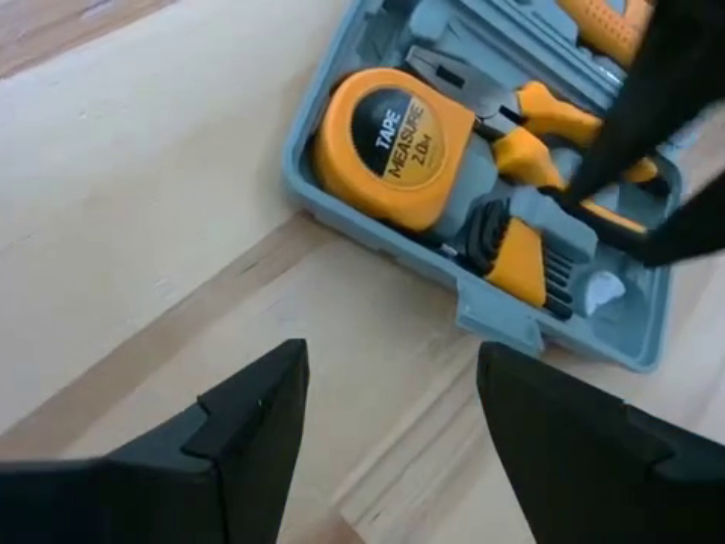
depth margin point 257,296 over point 103,372 ... 2.5 centimetres
point 18,43 camera range ... 16.5 centimetres
point 43,160 depth value ... 16.3 centimetres
